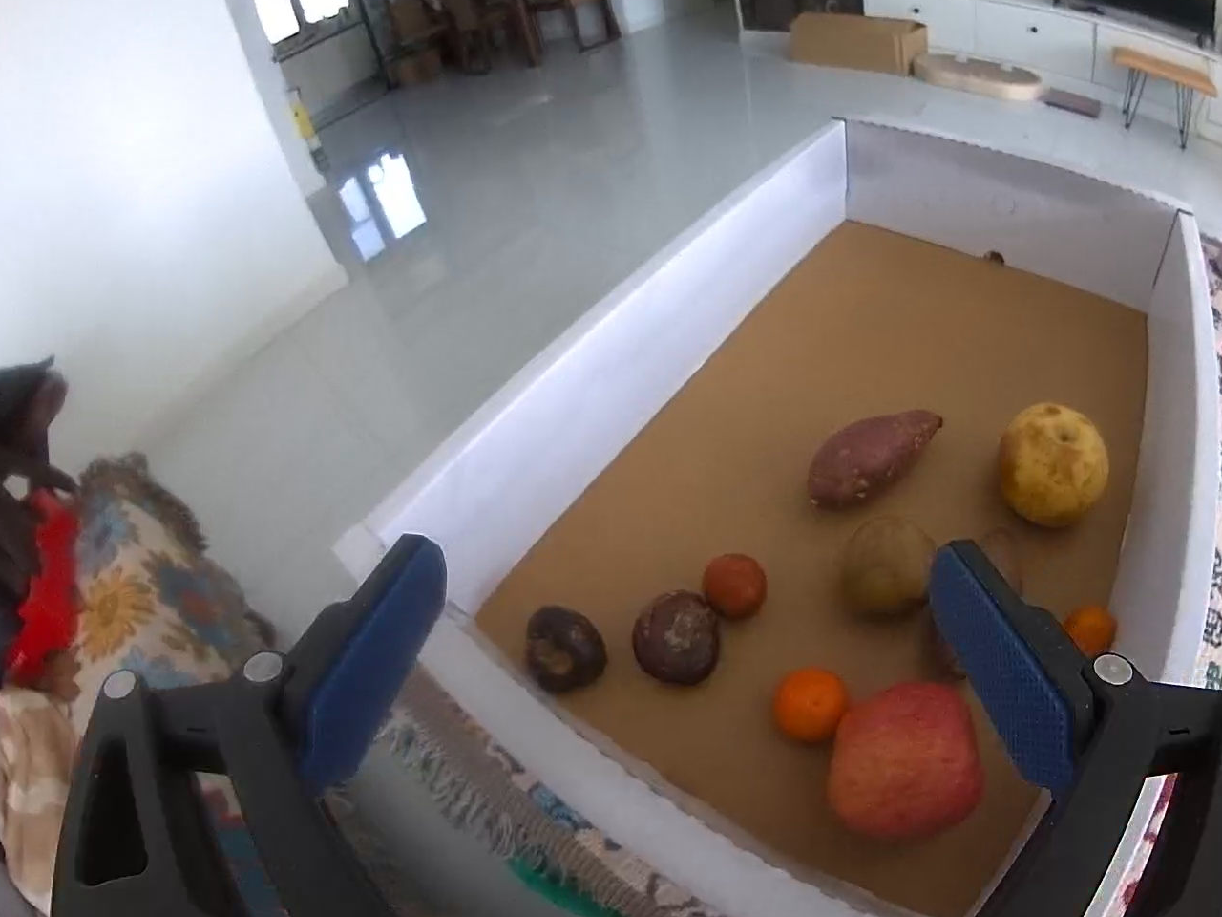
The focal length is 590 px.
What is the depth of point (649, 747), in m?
0.226
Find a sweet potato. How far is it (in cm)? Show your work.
Location: (869, 455)
Edges: (854, 423), (890, 483)
Span in pixels = sqrt((890 - 854)^2 + (483 - 423)^2) = 70 px
Real span: about 3.7 cm
Depth = focal length * real span / span in pixels = 590 * 3.7 / 70 = 31.2 cm
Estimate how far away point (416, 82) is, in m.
4.057
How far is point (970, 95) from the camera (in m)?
2.099
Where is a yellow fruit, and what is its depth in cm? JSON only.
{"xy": [1054, 463], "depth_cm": 24.1}
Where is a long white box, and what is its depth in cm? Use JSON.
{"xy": [524, 458], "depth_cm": 28.0}
